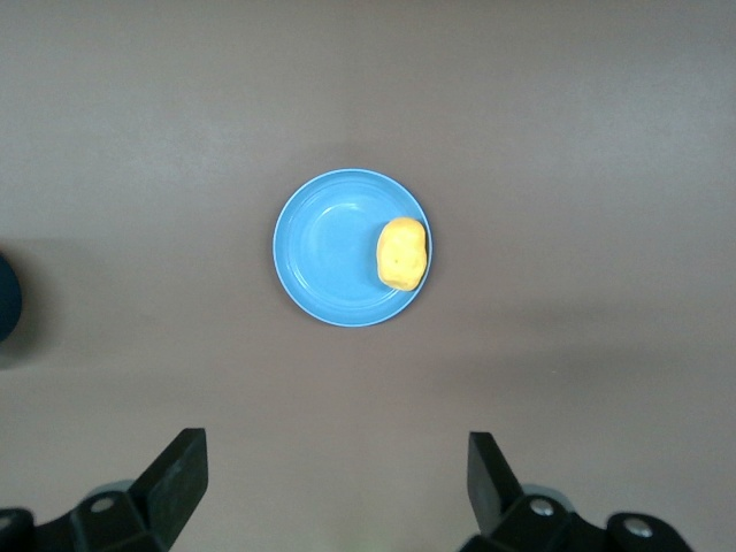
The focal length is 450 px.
**Give the depth of the spot at [651, 87] relative to the camera. Measure in centimeters. Just the number.**
54.8

**Measure how far the spot at [481, 135] and the spot at [163, 375] are from each other. Measure in centimeters. Just the number.**
53.2

**Camera-to-spot at [96, 43] range (centimeters)? Just the number.**
54.6

**What's the camera's distance to the spot at [163, 375] (centimeters)? Just the number.**
61.2

**How much distance separates the camera from the spot at [178, 316] (centimeters)? Just the number.**
59.9

**What is the distance between the camera and the spot at [445, 113] (centimeters)? Just the number.**
55.5

**distance the spot at [542, 35] and the spot at [651, 87]
Measure in centimeters. Just the number.**
15.2

